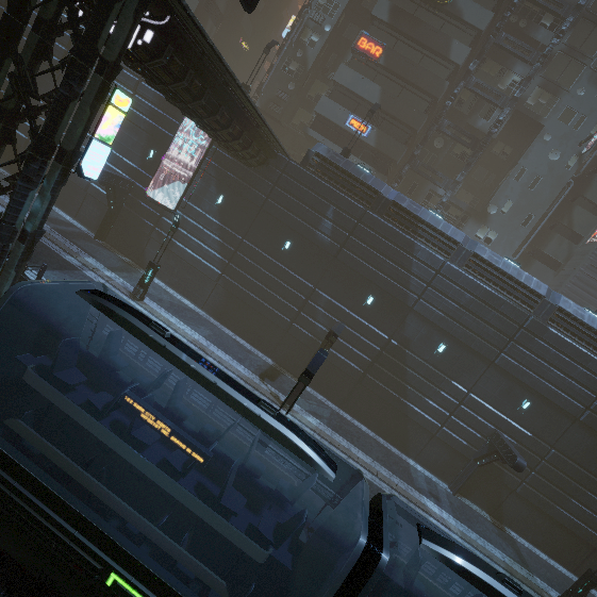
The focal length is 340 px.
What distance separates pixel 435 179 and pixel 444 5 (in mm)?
13510

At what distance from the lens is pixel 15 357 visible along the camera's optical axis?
708 centimetres

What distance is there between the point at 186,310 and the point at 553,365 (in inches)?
924

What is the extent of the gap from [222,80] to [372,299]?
46.5ft

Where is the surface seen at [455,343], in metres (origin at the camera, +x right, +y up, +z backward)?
(10.10, -2.88, -21.12)

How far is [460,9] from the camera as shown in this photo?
1125 inches

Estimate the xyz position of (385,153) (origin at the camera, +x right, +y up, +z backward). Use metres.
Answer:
(7.84, 12.78, -30.45)

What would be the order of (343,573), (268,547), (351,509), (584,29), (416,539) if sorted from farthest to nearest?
(584,29)
(416,539)
(351,509)
(268,547)
(343,573)

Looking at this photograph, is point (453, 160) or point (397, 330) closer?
point (397, 330)

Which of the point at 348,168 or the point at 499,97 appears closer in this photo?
the point at 348,168

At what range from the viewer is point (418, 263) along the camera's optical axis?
2119 cm

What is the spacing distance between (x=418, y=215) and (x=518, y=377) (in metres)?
11.8

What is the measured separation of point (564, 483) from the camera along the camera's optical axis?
784 inches

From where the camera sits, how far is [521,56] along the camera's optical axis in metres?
28.7

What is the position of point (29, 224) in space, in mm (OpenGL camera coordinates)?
(-8913, 2444, -11929)

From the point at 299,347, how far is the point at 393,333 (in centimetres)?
640

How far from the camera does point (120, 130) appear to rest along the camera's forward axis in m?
25.4

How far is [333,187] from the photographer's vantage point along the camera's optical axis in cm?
2254

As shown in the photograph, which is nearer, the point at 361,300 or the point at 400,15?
the point at 361,300

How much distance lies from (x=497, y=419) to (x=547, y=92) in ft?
96.2

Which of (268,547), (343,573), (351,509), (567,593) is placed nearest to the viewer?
(343,573)

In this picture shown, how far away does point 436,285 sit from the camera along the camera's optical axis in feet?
68.9

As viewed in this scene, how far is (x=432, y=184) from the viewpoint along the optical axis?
107 feet
